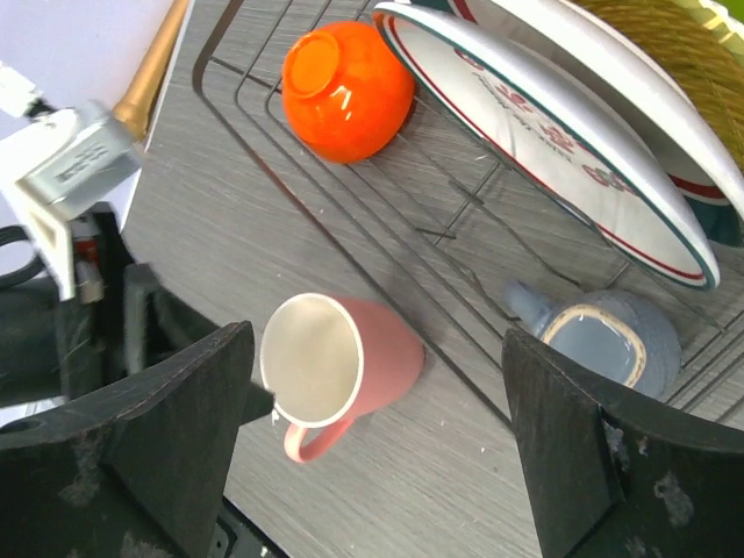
Would the tan plate at (719,90) be cut away before the middle if you cropped the photo bit by bit from its right side?
yes
Someone directly behind the camera, looking where it looks, wants to face the tan plate at (719,90). Should they turn right or left?
right
